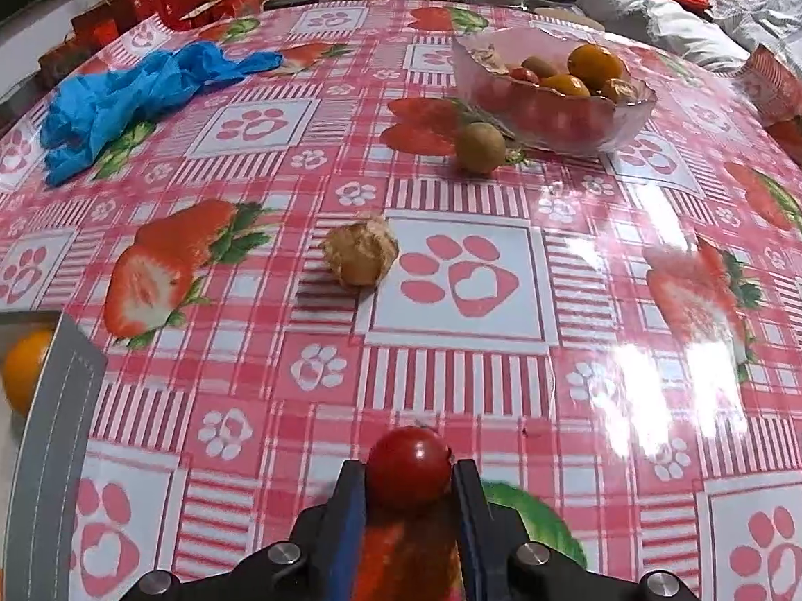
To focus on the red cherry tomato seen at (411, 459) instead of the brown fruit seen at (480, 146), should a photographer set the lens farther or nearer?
nearer
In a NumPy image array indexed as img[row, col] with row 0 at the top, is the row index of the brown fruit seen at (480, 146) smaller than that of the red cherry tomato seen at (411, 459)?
yes
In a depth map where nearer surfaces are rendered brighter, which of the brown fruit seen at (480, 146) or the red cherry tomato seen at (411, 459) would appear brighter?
the red cherry tomato
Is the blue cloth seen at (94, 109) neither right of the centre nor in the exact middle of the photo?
yes
